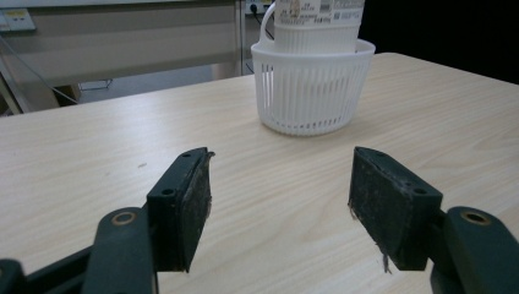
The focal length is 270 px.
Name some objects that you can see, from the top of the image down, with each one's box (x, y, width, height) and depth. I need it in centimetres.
- white plastic container: [273, 0, 92, 54], 26.4 cm
- white plastic container: [251, 18, 124, 118], 28.5 cm
- white plastic basket: [275, 26, 85, 28], 28.5 cm

